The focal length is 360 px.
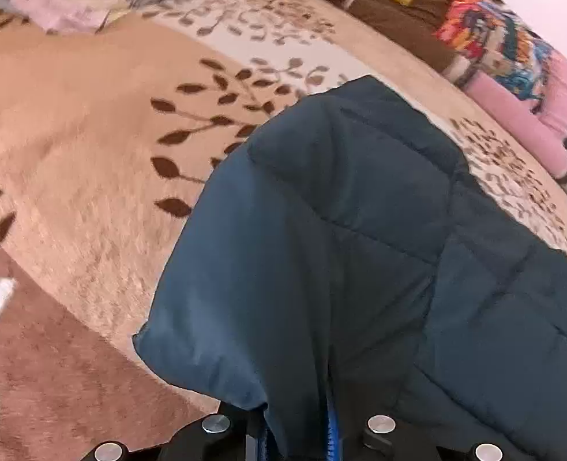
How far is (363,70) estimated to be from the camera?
533mm

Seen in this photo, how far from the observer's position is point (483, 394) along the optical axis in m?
0.17

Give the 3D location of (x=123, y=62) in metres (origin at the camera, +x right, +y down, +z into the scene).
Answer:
(-0.167, -0.181, 0.314)

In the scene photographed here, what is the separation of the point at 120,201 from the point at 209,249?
142 mm

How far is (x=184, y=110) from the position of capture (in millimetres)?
300

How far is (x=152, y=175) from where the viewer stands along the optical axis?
9.62 inches

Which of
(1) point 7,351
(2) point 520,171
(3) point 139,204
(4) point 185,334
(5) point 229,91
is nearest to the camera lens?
(4) point 185,334

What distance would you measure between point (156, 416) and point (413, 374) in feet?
0.47

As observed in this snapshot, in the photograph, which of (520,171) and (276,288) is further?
(520,171)

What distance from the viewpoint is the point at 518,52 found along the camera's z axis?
0.77 m

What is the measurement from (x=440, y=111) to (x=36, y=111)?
24.31 inches

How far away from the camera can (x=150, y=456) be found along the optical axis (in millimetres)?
68

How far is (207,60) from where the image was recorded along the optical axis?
370mm

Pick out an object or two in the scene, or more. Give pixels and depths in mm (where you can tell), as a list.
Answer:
- tan leaf-patterned blanket (60, 145): 228 mm
- dark teal quilted jacket (360, 261)

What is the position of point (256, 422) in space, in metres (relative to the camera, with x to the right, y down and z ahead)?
(-0.007, 0.049, 0.082)

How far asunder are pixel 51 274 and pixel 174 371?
0.13 m

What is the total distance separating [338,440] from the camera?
0.07 meters
